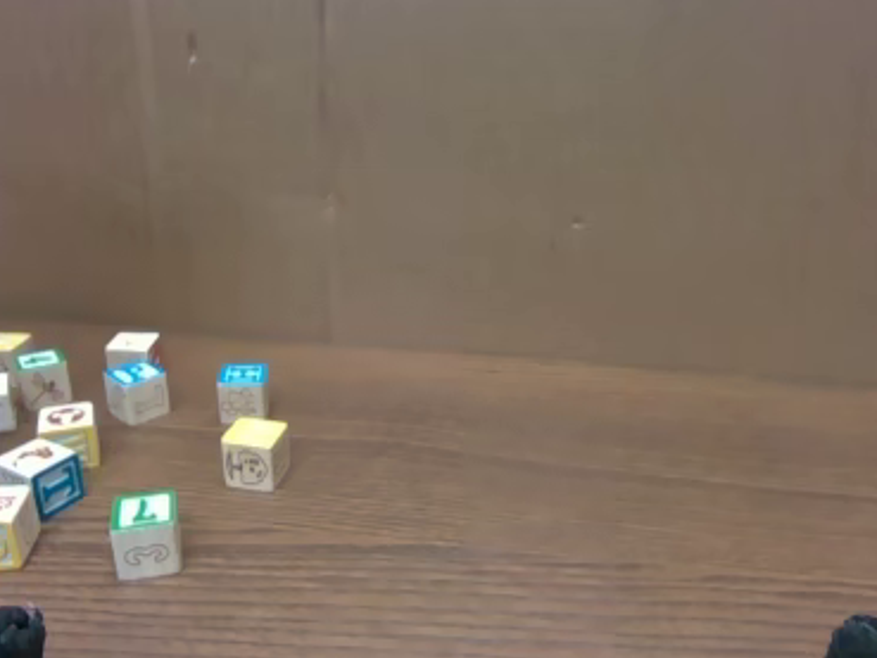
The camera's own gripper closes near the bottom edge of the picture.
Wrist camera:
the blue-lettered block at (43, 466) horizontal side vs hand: Left
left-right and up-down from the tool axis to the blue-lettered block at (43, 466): Left 9 inches; down 6 inches
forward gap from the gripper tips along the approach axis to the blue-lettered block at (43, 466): 11 inches
